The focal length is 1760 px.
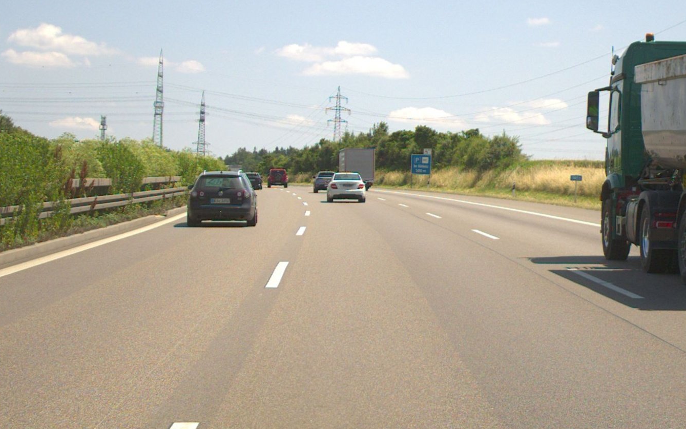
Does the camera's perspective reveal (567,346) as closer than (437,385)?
No

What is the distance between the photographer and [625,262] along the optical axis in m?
27.7

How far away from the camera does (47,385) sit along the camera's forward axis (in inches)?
479

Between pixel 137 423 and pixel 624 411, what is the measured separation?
2.97m

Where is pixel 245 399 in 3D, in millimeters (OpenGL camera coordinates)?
(-630, -1192, -11432)

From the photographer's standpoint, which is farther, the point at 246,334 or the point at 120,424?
the point at 246,334

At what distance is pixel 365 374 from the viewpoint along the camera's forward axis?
1281 cm

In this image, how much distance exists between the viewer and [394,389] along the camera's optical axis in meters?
12.0

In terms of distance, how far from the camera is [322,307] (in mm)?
18863

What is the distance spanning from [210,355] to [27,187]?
53.2 feet

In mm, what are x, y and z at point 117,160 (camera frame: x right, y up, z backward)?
(-5759, 1367, -45004)

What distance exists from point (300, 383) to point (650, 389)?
2425mm

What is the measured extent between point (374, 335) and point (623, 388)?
403 cm

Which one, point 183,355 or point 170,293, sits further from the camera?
point 170,293

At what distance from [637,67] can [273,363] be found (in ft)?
56.8

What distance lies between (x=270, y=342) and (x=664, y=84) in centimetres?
1470

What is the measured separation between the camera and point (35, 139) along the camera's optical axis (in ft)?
104

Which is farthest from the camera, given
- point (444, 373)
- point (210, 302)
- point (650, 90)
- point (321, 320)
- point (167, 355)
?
point (650, 90)

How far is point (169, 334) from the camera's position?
51.3 ft

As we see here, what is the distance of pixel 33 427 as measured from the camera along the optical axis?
10.2 m

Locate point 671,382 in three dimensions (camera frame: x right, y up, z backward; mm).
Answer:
(2342, -1188, -12490)

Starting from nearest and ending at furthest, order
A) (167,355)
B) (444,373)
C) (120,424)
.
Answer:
(120,424), (444,373), (167,355)

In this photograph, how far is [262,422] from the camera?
10430 mm
